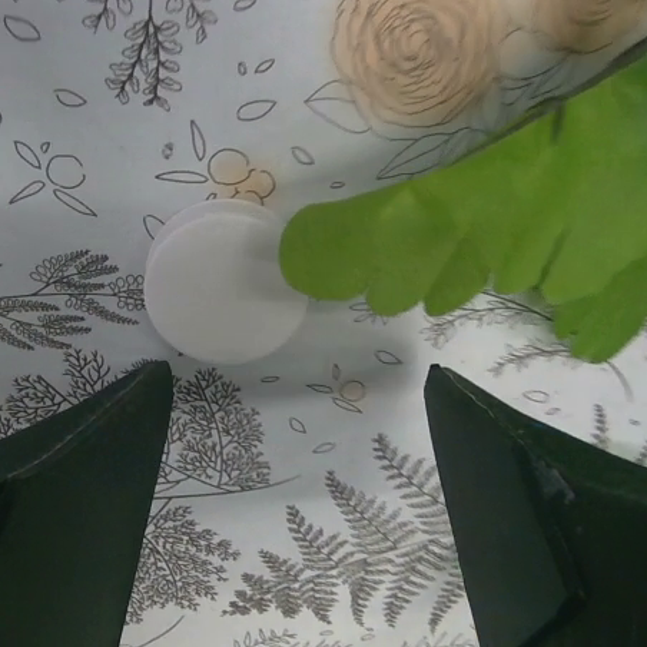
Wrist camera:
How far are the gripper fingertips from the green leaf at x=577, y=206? roughly 7.8 cm
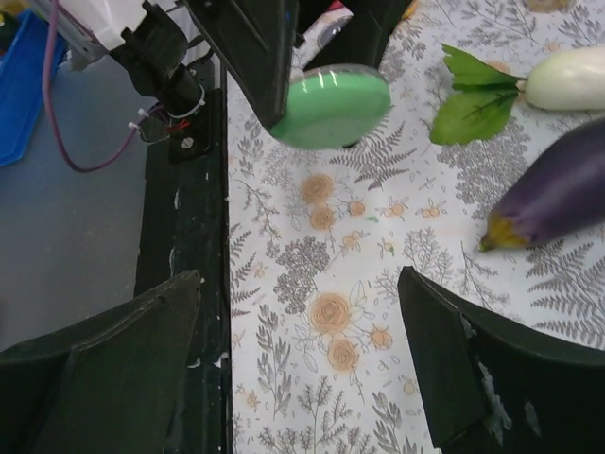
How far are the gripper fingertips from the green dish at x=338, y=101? roughly 9.2 cm
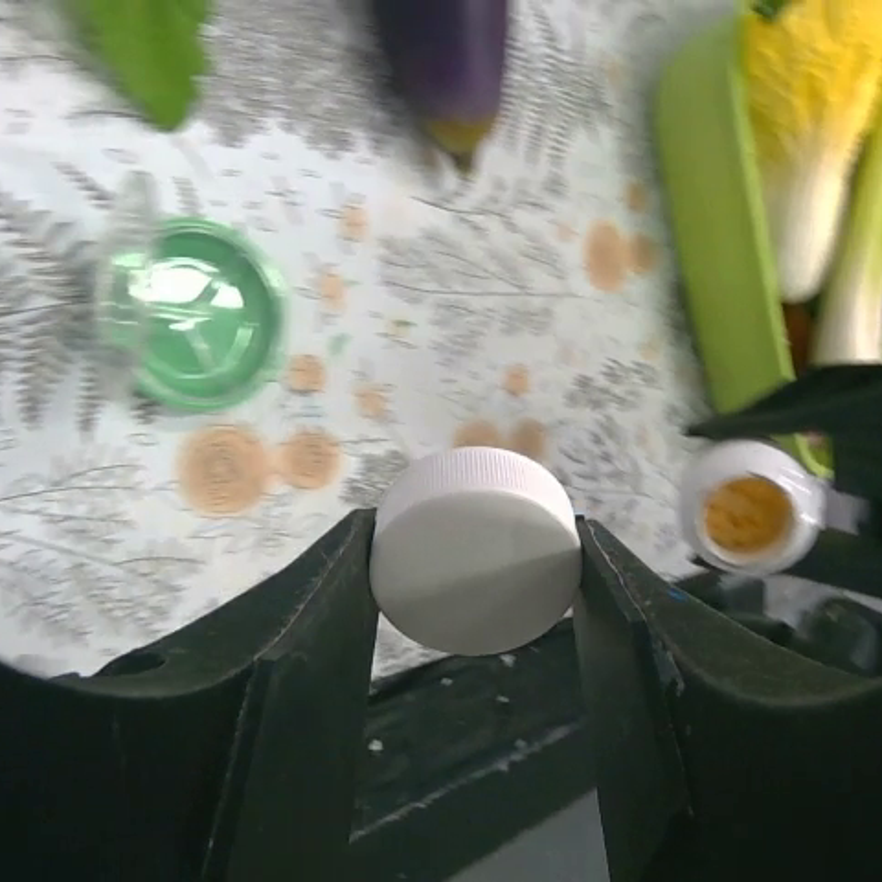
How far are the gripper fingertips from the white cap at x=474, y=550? roughly 2.4 cm
